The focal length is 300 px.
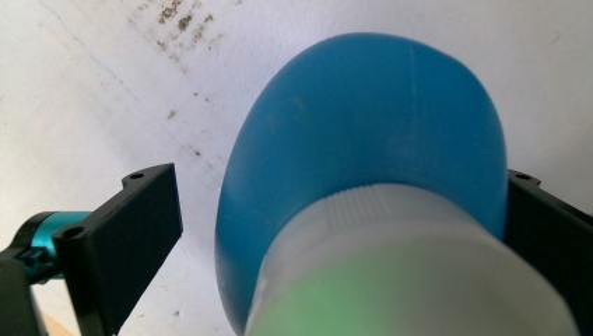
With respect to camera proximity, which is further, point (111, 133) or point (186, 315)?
point (186, 315)

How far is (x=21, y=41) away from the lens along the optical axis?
196mm

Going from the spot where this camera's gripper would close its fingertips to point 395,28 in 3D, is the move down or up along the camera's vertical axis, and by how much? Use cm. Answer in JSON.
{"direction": "up", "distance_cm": 9.6}

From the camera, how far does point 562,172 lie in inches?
8.69

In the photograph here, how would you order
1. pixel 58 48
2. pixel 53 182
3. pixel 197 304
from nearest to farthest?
pixel 58 48 < pixel 53 182 < pixel 197 304

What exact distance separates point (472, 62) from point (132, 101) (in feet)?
0.755

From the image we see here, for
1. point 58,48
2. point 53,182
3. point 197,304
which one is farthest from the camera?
point 197,304

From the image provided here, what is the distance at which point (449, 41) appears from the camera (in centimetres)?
19.5

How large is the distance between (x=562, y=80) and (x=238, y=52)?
0.217 meters

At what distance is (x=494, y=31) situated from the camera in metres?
0.193

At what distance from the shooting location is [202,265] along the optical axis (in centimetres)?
24.7

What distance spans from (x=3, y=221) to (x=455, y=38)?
0.358 meters

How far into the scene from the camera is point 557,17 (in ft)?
0.626

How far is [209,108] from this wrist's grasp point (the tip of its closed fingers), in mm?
128

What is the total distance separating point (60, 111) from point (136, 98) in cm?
5.5

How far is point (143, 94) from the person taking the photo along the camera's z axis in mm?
206

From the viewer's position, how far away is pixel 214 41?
0.641 feet

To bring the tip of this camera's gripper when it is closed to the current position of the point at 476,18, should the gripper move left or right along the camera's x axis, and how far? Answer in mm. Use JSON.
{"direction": "right", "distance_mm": 104}

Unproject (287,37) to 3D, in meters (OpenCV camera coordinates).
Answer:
(-0.006, -0.084, 0.194)

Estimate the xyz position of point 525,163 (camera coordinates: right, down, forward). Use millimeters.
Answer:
(166, -4, 219)

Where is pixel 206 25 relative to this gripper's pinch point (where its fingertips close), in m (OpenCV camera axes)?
(-0.067, -0.098, 0.079)

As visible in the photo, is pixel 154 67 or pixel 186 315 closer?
pixel 154 67

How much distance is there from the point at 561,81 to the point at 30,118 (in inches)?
14.40

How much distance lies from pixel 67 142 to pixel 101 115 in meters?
0.034

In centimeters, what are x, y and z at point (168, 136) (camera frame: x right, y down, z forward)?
(-9.1, -2.2, 21.5)

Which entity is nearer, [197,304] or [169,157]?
[169,157]

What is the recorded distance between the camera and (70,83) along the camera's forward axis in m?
0.204
